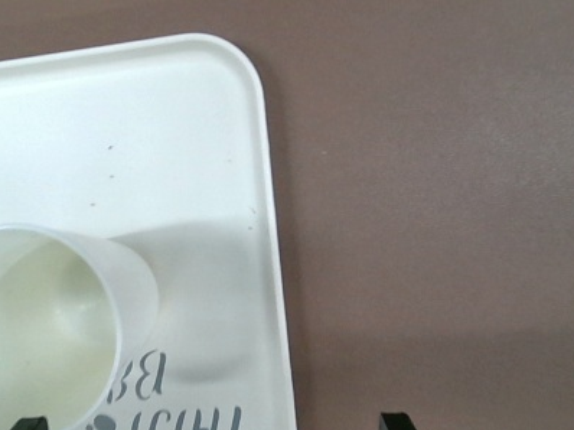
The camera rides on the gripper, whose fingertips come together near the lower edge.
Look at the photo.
How far should you strafe to line up with the tray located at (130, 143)? Answer in meters. Roughly is fine.
left by 0.05 meters
Need depth of the tray from the camera. Answer in meters. Roughly is fine.
0.27 meters
fingertips to the cup, full move in tool frame pls
Answer in meters. Roughly is fine.
left by 0.09 meters / up by 0.01 meters / forward by 0.10 meters
